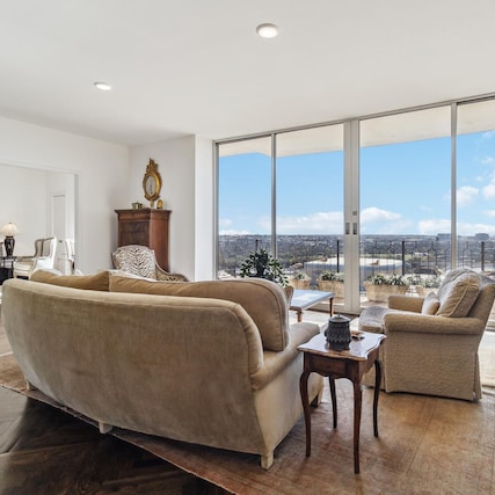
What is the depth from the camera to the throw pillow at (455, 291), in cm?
231.6
